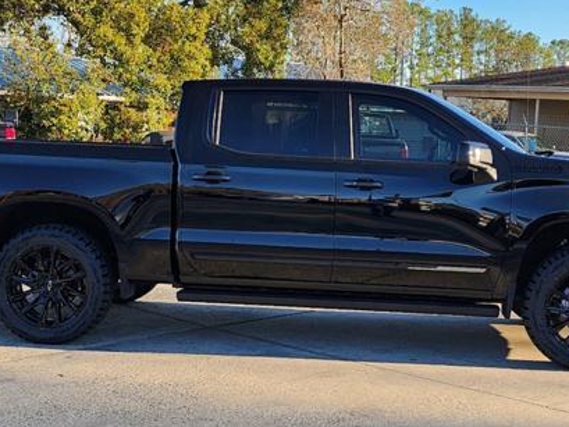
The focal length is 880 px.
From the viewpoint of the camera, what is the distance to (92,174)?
646 cm

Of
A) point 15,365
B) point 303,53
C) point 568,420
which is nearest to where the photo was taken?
point 568,420

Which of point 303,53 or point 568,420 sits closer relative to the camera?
point 568,420

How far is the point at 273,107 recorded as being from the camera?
21.5 ft

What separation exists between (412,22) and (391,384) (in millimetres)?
32718

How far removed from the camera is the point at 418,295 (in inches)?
250

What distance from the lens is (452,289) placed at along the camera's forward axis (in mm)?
6294

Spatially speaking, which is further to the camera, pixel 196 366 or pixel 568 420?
pixel 196 366

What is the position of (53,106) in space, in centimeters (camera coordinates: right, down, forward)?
(-528, -245, 2009)

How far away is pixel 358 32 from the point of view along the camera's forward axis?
114 ft

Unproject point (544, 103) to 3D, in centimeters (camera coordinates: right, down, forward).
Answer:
(812, -343, 2718)

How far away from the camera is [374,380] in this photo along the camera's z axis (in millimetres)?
5901

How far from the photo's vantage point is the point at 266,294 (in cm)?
641

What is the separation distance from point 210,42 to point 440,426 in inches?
881

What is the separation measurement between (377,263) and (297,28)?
26.7 metres

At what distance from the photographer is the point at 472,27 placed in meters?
69.3

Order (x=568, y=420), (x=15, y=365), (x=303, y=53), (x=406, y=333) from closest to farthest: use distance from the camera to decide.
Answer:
1. (x=568, y=420)
2. (x=15, y=365)
3. (x=406, y=333)
4. (x=303, y=53)

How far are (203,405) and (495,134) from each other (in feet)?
9.52

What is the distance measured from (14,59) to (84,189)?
15.0m

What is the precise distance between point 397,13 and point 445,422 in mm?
30016

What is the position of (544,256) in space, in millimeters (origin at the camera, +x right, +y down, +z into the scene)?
(1912, 317, 6428)

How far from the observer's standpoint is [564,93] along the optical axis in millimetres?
24998

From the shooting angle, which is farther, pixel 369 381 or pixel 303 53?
pixel 303 53
